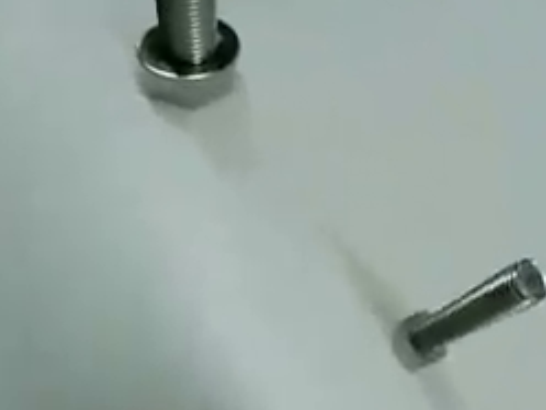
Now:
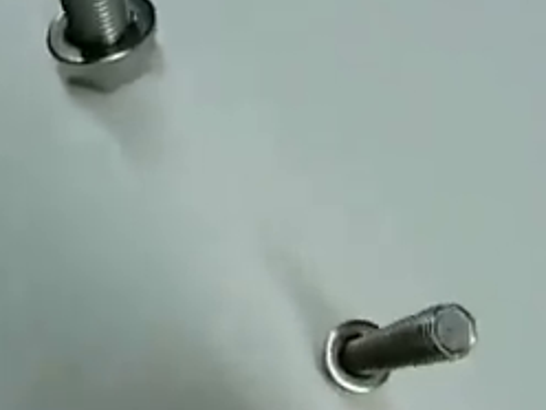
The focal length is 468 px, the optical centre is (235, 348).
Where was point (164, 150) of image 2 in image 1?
[245, 161]
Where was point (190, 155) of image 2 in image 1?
[268, 166]
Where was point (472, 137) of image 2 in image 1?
[500, 159]
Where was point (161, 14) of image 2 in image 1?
[231, 43]
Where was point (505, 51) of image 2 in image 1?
[521, 85]
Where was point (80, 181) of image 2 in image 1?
[169, 183]
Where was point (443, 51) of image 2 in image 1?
[471, 86]
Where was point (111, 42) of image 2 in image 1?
[197, 63]
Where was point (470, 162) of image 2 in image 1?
[499, 179]
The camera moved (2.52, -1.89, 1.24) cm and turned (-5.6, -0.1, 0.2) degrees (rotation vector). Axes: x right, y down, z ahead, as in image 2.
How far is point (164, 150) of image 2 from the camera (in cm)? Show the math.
Same point in image 1: (245, 161)
Lens distortion: too large to triangulate
Estimated depth ~ 13.3 cm
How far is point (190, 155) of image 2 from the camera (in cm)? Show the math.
Same point in image 1: (268, 166)
Lens distortion: too large to triangulate
Estimated depth ~ 13.3 cm
